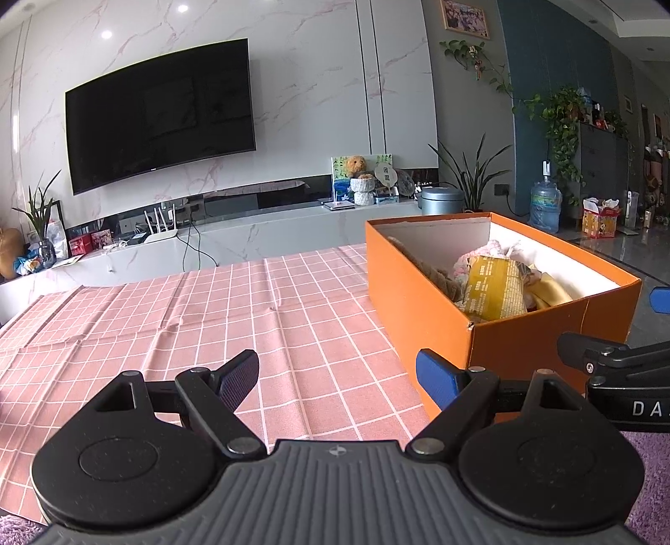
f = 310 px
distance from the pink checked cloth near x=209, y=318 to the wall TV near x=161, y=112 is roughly 1.54 m
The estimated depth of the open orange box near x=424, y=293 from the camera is 0.23 m.
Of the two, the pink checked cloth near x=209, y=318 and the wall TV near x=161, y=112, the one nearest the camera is the pink checked cloth.
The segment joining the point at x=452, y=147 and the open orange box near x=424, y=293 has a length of 2.05 m.
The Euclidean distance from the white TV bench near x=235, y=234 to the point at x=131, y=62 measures 1.33 m.
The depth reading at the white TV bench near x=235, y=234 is 1.57 m.
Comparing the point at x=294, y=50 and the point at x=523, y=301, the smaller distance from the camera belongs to the point at x=523, y=301.
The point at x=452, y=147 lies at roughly 1.93 m from the camera.
